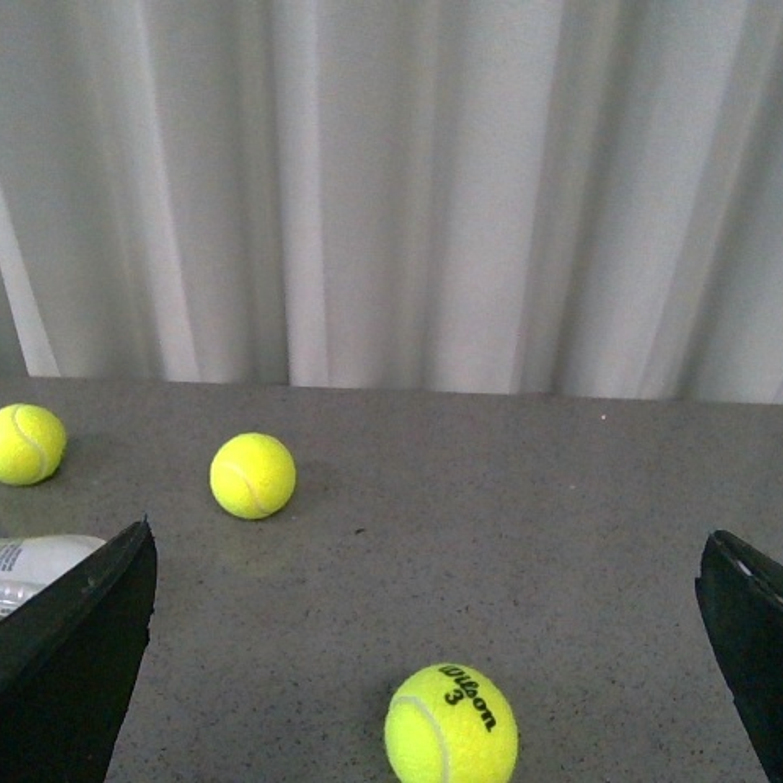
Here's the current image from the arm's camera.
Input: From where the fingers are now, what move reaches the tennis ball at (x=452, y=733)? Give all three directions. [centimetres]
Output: 3.4 centimetres to the right, 22.2 centimetres down, 11.1 centimetres forward
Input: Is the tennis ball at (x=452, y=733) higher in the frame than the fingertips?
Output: no
